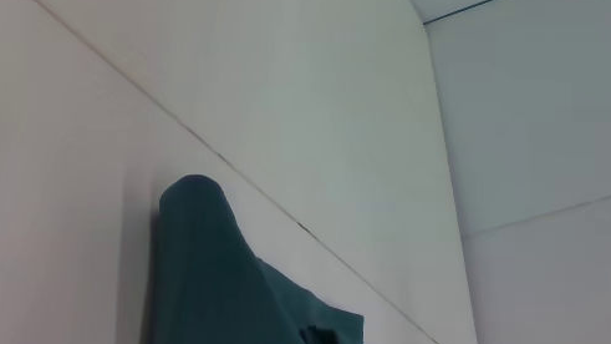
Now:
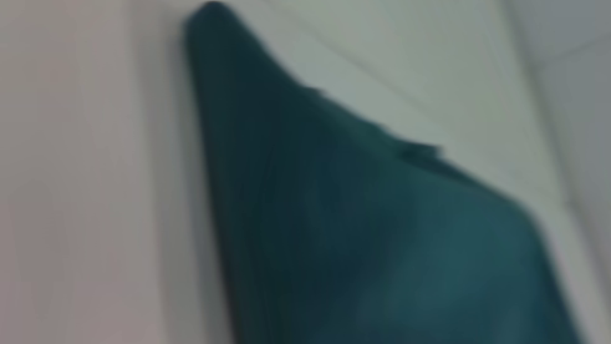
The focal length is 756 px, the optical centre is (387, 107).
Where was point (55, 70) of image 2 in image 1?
[22, 229]
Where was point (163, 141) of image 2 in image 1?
[101, 300]
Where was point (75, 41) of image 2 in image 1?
[43, 202]
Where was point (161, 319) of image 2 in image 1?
out of view
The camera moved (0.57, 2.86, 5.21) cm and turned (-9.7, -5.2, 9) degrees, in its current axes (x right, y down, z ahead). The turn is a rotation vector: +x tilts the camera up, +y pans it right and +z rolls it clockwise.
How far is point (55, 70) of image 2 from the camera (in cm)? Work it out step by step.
Same point in image 1: (22, 229)
Lens distortion: small
With the camera's turn undone = (22, 229) rotated by (9.7, 5.2, -9) degrees = (121, 145)
Parallax in y = 145 - 70 = 75 px
Pixels from centre = 145 - 107 = 38 px
Depth = (focal length * move down - pixels from centre * move ahead) / parallax = (756 * 2.86 - 38 * 5.21) / 75 = (2162.16 - 197.98) / 75 = 1964.18 / 75 = 26.2 cm
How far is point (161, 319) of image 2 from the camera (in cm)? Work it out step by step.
Same point in image 1: out of view, so can't triangulate
Depth ~ 26.4 cm
